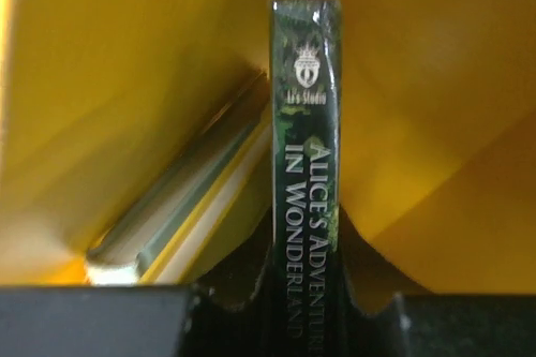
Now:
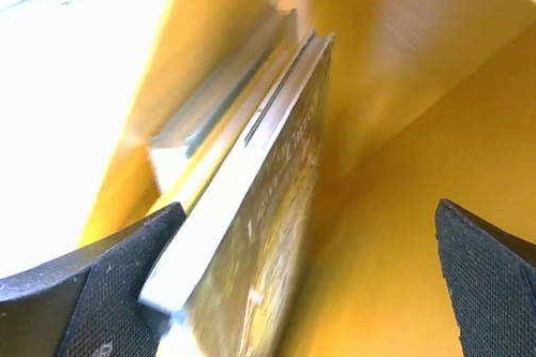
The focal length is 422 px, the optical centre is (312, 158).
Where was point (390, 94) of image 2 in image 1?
[400, 166]
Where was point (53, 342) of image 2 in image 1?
on the gripper
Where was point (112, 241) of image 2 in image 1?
on the gripper
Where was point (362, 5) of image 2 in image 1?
[366, 68]
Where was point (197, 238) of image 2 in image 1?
out of view
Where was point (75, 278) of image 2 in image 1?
on the gripper
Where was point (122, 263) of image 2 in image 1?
on the gripper
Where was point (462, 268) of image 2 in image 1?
on the gripper
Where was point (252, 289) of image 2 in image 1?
out of view
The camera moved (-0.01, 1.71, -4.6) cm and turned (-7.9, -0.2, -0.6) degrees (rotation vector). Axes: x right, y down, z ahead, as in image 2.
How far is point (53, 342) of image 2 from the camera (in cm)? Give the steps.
Same point in image 1: it moves with the camera, so can't triangulate
Depth by eye ≈ 7.5 cm
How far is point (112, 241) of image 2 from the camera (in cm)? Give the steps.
Same point in image 1: it moves with the camera, so can't triangulate
Depth by eye ≈ 10.7 cm
